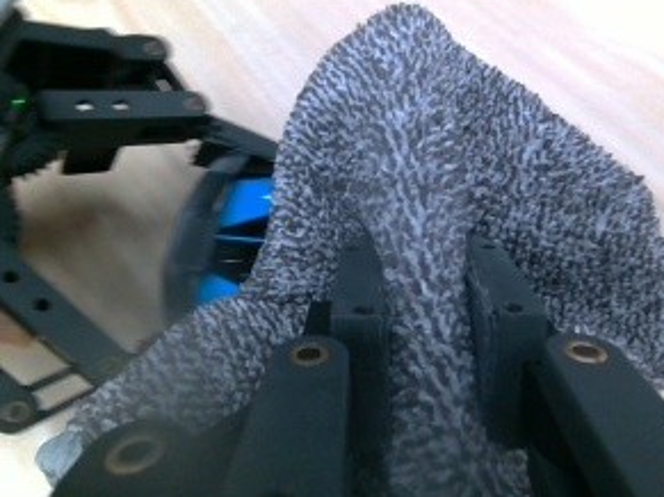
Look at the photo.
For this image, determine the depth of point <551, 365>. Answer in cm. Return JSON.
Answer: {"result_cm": 6.3}
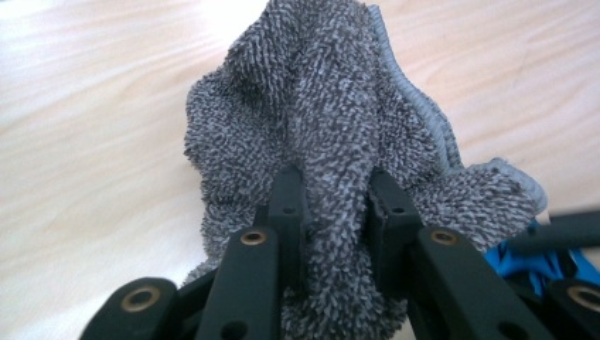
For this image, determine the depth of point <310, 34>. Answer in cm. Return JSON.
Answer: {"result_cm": 9.3}
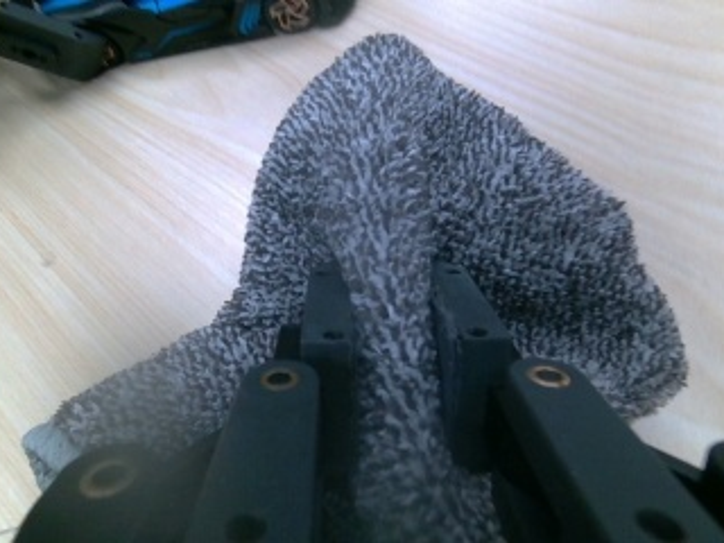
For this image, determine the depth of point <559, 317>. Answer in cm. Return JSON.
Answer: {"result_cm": 10.2}
